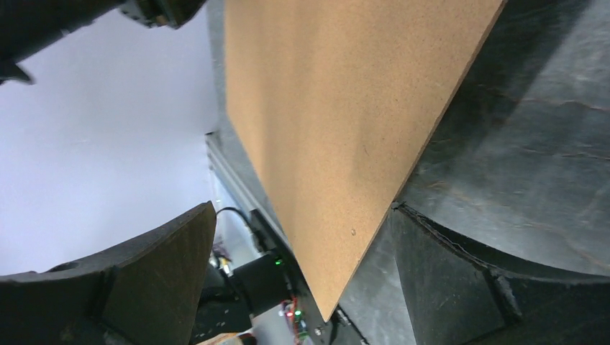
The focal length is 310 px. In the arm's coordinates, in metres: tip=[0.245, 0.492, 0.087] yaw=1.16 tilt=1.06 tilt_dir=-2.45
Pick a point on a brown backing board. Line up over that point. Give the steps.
Brown backing board: at (348, 67)
Going straight down, the gripper lands at: (384, 179)
Error right in the picture ≈ -0.043 m
Error up in the picture ≈ 0.054 m
Picture right, in the arm's axes = (cos(yaw), sin(yaw)) = (cos(1.16), sin(1.16)) = (0.399, 0.917)
Picture up, in the arm's axes = (-sin(yaw), cos(yaw)) = (-0.917, 0.399)
Move = error right × picture right + error up × picture up = -0.043 × (0.399, 0.917) + 0.054 × (-0.917, 0.399) = (-0.067, -0.018) m
Goal = tip + move = (0.245, 0.492) + (-0.067, -0.018) = (0.178, 0.474) m
Distance to move = √((-0.067)² + (-0.018)²) = 0.069 m
Lined up to begin with (within 0.02 m)? 0.069 ≥ 0.02, so no
